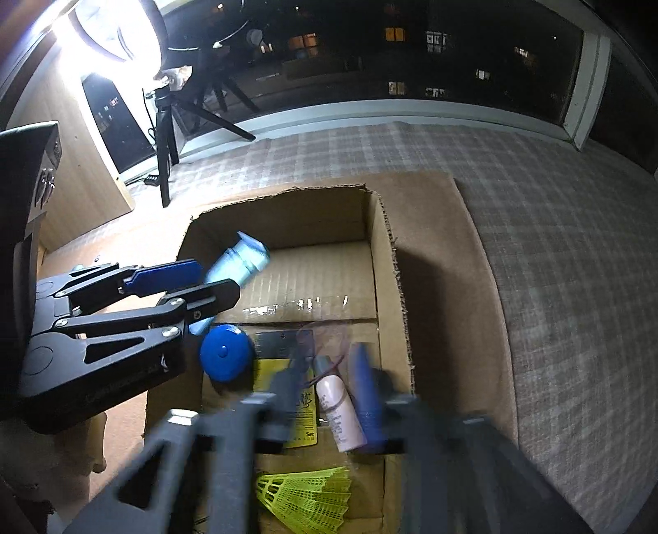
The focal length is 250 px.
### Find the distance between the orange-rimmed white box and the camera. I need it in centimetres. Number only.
not visible

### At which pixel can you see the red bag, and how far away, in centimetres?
no red bag in view

